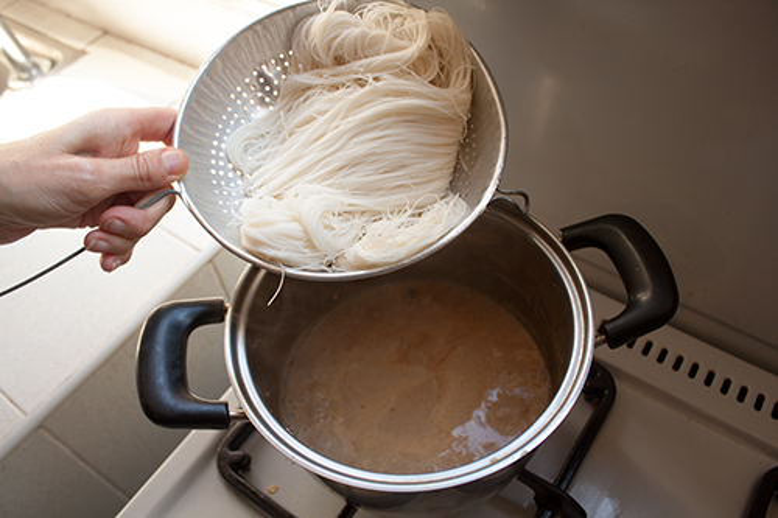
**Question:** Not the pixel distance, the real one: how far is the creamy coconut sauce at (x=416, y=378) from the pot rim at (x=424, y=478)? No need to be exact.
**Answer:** about 146 mm

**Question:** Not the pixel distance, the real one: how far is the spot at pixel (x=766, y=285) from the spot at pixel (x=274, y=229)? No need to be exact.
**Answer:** about 340 mm

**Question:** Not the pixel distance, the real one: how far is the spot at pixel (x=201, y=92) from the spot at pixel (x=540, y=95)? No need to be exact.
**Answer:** about 237 mm

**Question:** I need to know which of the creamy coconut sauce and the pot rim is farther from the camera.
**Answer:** the creamy coconut sauce

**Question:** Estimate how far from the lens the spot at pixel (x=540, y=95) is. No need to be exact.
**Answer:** about 489 mm

